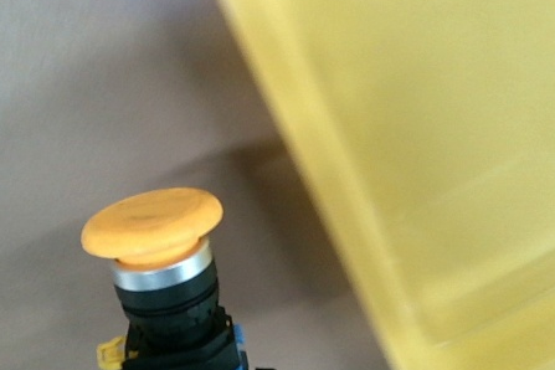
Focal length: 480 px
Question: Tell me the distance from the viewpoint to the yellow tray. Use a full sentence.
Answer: The yellow tray appears at a camera distance of 194 millimeters.

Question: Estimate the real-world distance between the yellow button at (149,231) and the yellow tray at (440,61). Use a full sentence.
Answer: The 3D distance between the yellow button at (149,231) and the yellow tray at (440,61) comes to 145 millimeters.

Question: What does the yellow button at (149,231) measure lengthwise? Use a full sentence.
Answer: The object referred to as the yellow button at (149,231) is roughly 38 millimeters long.

